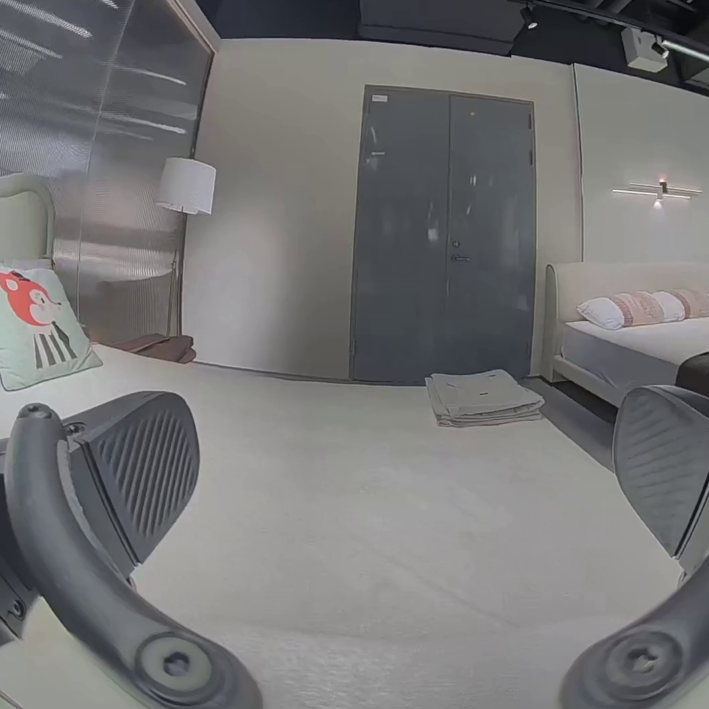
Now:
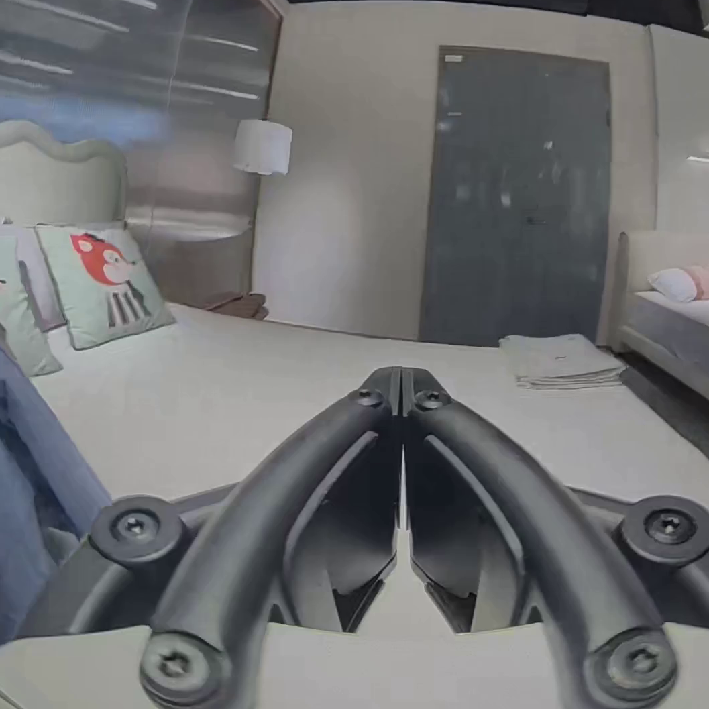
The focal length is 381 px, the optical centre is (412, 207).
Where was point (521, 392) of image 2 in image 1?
[441, 432]
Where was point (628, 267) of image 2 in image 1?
[556, 299]
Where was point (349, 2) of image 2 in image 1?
[280, 39]
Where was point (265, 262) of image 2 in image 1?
[192, 302]
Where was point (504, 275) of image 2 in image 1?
[431, 311]
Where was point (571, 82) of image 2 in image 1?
[496, 120]
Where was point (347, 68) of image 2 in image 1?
[275, 106]
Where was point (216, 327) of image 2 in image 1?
[141, 370]
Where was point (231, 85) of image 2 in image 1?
[160, 118]
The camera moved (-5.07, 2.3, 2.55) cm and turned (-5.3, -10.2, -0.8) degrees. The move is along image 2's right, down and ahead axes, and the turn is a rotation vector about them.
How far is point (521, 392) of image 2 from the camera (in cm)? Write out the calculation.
Same point in image 1: (441, 432)
Lens distortion: too large to triangulate
Estimated depth ≈ 87.4 cm
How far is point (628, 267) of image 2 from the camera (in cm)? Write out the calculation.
Same point in image 1: (556, 299)
Lens distortion: too large to triangulate
Estimated depth ≈ 253.6 cm
